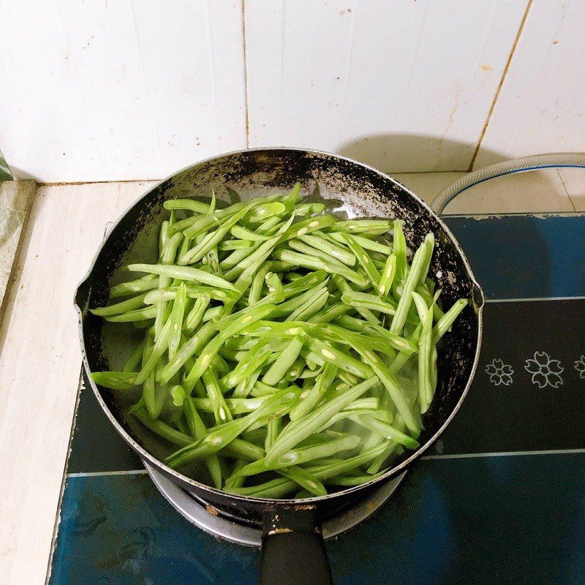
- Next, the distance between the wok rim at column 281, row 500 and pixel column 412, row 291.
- 21.1 centimetres
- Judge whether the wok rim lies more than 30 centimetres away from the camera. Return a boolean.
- true
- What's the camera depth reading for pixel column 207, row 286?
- 67.3 centimetres
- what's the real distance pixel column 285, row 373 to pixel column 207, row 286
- 10.4 centimetres
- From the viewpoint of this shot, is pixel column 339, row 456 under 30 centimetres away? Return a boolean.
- false
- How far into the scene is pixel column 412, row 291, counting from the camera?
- 65.9 centimetres
